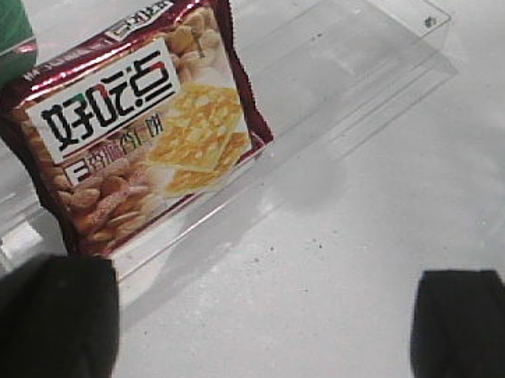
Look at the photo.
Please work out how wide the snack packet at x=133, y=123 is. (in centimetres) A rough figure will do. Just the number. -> 13
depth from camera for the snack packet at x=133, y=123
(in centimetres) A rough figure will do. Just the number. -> 37
